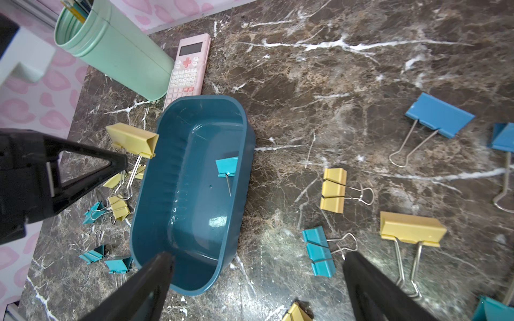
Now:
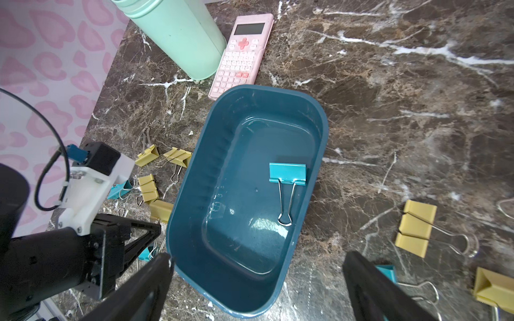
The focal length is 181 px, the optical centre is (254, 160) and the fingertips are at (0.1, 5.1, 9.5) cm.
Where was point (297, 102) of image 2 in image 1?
[227, 104]
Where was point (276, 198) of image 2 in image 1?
[226, 190]
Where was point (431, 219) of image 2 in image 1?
[340, 179]
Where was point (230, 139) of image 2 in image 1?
[184, 147]
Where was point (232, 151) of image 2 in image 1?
[187, 157]
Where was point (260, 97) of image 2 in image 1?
[198, 105]
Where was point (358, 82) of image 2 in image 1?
[281, 79]
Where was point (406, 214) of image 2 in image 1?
[325, 181]
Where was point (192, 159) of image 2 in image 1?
[146, 168]
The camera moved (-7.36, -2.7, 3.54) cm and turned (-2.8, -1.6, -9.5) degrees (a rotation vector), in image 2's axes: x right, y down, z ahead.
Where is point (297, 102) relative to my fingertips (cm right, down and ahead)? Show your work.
Match in image 1: (227, 104)
Lens distortion: small
Corrected for the turn = (227, 104) rotated by (2.8, 1.6, 9.5) degrees = (242, 91)
Shift in x = 242 − 297 = -55 px
Pixels from centre = 242 − 254 = -12 px
Depth = (focal length × move right − pixels from centre × move ahead) / shift = (181 × (-7.36) − (-12) × 3.54) / (-55) = (-1332.16 − (-42.48)) / (-55) = -1289.68 / (-55) = 23.4 cm
Right of the camera ≈ 5.6 cm
Down from the camera ≈ -7.1 cm
Offset = (right, down, depth) − fingertips = (5.6, -7.1, 23.4) − (0.1, 5.1, 9.5) = (5.5, -12.2, 13.9) cm
Between the fingers? no
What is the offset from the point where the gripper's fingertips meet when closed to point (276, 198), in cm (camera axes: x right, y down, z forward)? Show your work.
Match in image 1: (226, 190)
Lens distortion: small
Corrected for the turn = (226, 190) rotated by (2.8, 1.6, 9.5) degrees = (228, 176)
Shift in x = 228 − 276 = -48 px
Pixels from centre = 228 − 254 = -26 px
Depth = (focal length × move right − pixels from centre × move ahead) / shift = (181 × (-7.36) − (-26) × 3.54) / (-48) = (-1332.16 − (-92.04)) / (-48) = -1240.12 / (-48) = 25.8 cm
Right of the camera ≈ 3.2 cm
Down from the camera ≈ 5.1 cm
Offset = (right, down, depth) − fingertips = (3.2, 5.1, 25.8) − (0.1, 5.1, 9.5) = (3.1, 0.0, 16.3) cm
Between the fingers? no
